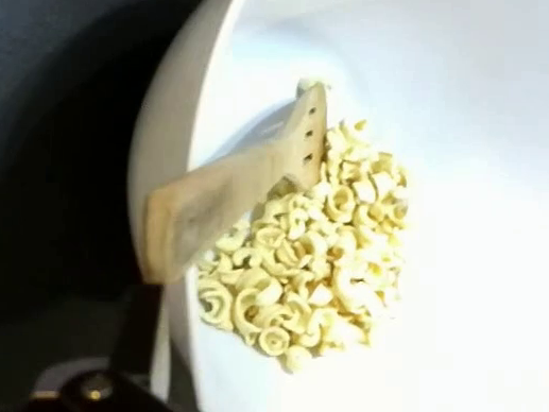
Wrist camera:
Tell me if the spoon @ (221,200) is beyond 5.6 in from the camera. yes
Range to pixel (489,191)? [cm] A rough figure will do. Roughly 46 cm.
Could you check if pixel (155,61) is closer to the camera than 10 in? no
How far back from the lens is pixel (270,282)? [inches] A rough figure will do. Close to 17 in.
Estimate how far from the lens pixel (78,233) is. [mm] Pixel (78,233) sits about 395 mm away.
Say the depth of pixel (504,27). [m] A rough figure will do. Looks like 0.41 m.
